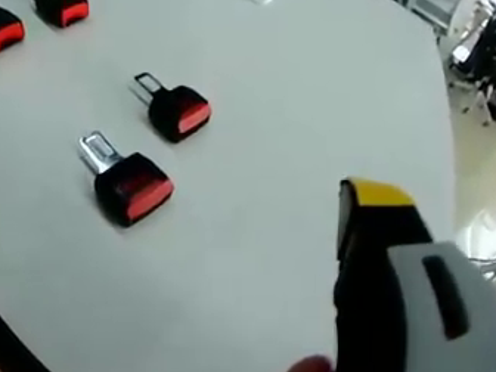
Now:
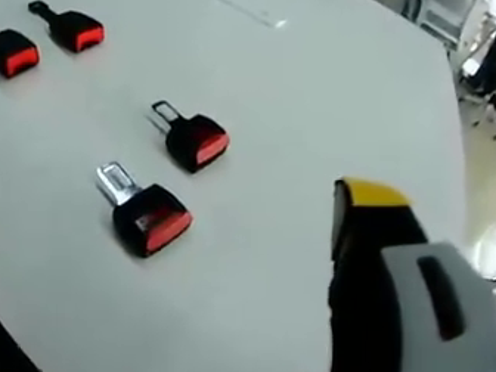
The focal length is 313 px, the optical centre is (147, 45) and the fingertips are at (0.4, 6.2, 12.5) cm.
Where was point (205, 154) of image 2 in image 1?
[188, 124]
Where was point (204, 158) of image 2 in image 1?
[186, 128]
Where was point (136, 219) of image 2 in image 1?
[117, 186]
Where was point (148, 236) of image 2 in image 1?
[128, 204]
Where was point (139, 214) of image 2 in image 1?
[120, 182]
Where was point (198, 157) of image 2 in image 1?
[180, 127]
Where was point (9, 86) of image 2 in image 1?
out of view
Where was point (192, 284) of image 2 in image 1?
[174, 252]
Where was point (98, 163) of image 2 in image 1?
[80, 133]
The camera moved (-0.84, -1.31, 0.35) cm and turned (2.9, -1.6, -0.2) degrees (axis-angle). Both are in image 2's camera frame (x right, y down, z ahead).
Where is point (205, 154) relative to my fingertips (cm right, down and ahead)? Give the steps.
In image 1: (188, 124)
Lens distortion: too large to triangulate
Estimated depth ≈ 27.0 cm
Right of the camera ≈ 5.3 cm
Down from the camera ≈ 10.0 cm
From the fingertips = (right, down, depth) - fingertips = (5.3, 10.0, 27.0) - (0.4, 6.2, 12.5) = (4.9, 3.8, 14.5) cm
Is that point where the fingertips would close? no
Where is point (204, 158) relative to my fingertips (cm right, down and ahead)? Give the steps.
In image 1: (186, 128)
Lens distortion: too large to triangulate
Estimated depth ≈ 27.0 cm
Right of the camera ≈ 5.2 cm
Down from the camera ≈ 10.4 cm
From the fingertips = (right, down, depth) - fingertips = (5.2, 10.4, 27.0) - (0.4, 6.2, 12.5) = (4.8, 4.2, 14.5) cm
Is that point where the fingertips would close? no
